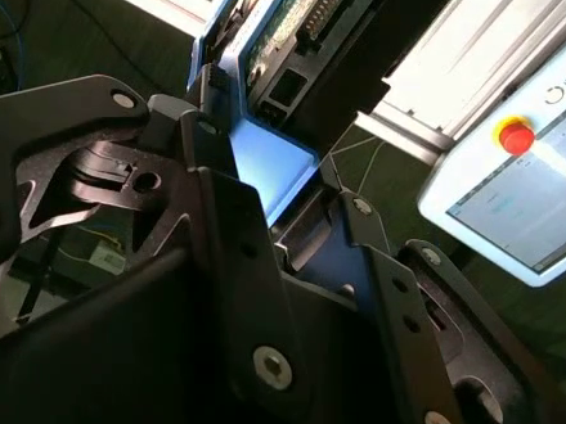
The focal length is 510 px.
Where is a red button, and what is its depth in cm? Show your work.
Location: (516, 138)
Edge pixels: (505, 126), (527, 148)
Span in pixels = √((527 - 505)² + (148 - 126)²) = 31 px
Real span ≈ 3.0 cm
Depth = focal length × real span / span in pixels = 510 × 3.0 / 31 = 49.4 cm
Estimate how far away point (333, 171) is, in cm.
14.1
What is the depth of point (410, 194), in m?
1.60
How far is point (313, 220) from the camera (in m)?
0.13
